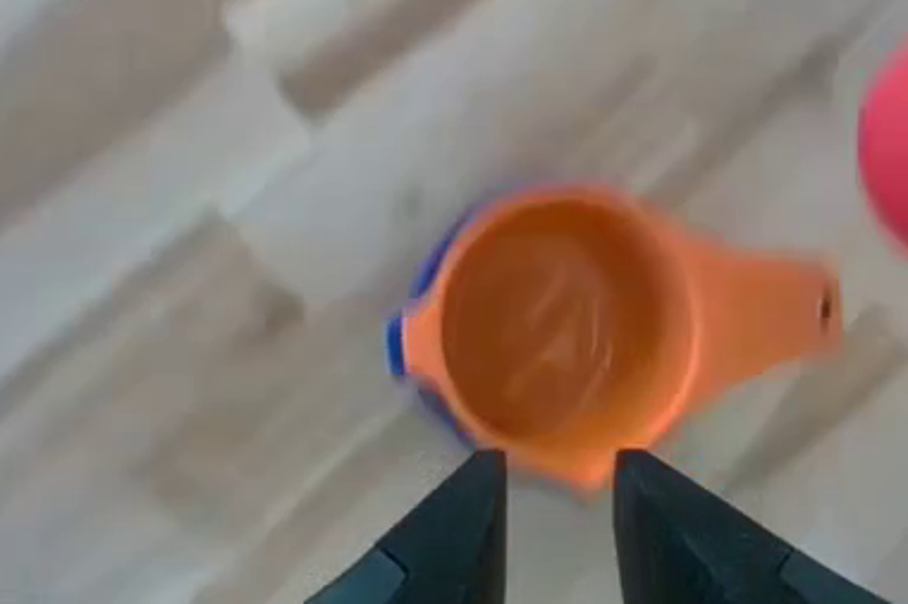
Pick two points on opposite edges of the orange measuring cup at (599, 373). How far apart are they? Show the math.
Real size ≈ 7.8 cm
Edge pixels: (563, 478), (655, 216)
Apparent size = √((655 − 563)² + (478 − 216)²) = 278 px
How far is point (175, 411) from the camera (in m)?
0.240
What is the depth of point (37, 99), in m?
0.228
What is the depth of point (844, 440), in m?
0.307
